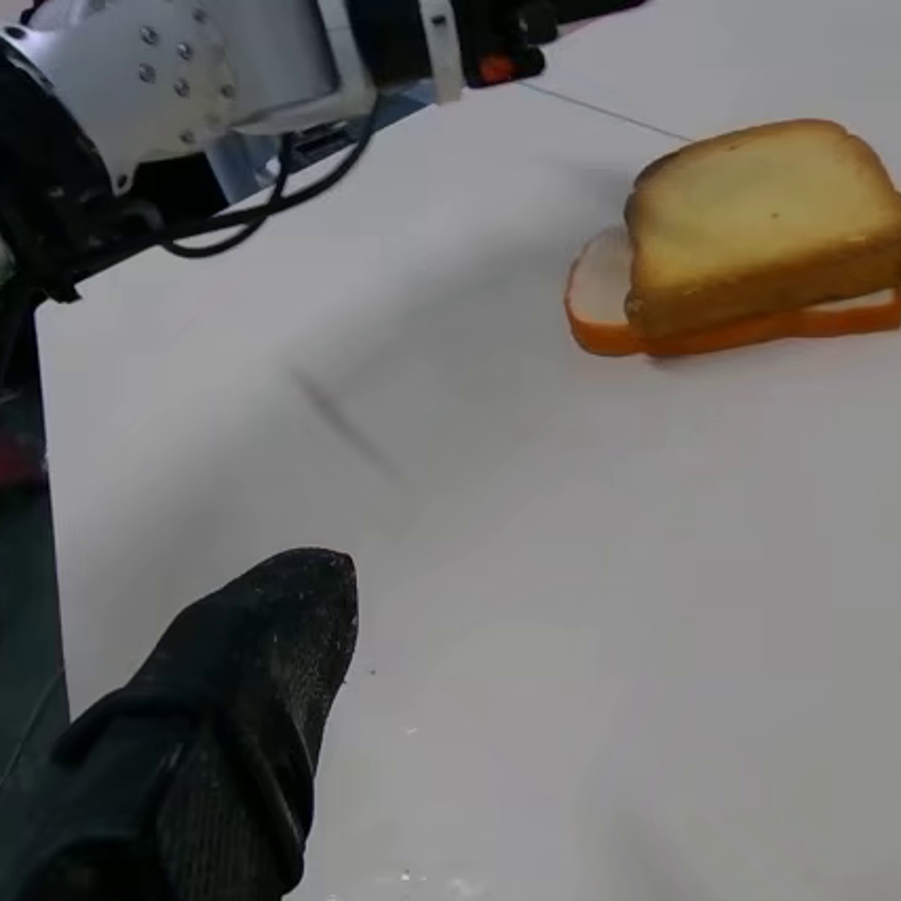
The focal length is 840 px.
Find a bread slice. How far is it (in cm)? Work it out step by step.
Pixel: (779, 216)
Edges: (635, 247), (899, 193)
Size in the image = √((899 − 635)² + (247 − 193)²) = 269 px
Real size ≈ 10.2 cm
Depth = focal length × real size / size in the image = 840 × 10.2 / 269 = 31.9 cm
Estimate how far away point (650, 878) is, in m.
0.194
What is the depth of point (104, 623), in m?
0.317
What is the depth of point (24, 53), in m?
0.242
